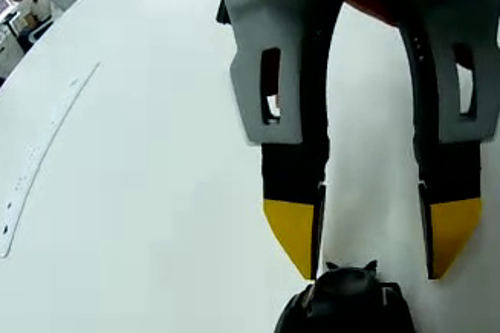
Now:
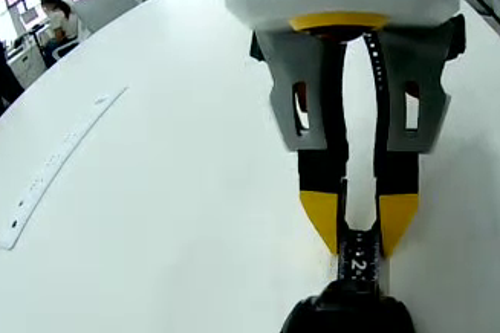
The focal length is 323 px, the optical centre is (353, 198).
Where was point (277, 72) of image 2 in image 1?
[238, 43]
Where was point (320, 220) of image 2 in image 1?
moved
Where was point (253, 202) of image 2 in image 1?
[235, 177]
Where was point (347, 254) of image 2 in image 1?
moved
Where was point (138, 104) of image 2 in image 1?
[112, 81]
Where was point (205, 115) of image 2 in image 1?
[180, 84]
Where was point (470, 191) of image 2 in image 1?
hidden
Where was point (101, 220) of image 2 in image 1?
[87, 214]
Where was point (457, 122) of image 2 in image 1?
hidden
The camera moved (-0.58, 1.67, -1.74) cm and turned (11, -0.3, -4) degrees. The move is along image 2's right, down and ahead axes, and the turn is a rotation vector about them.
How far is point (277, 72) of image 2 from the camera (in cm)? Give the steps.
Same point in image 1: (238, 43)
Lens distortion: too large to triangulate
Depth ~ 14.0 cm
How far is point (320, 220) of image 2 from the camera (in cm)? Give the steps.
Same point in image 1: it moved, so can't triangulate
Depth ~ 17.1 cm
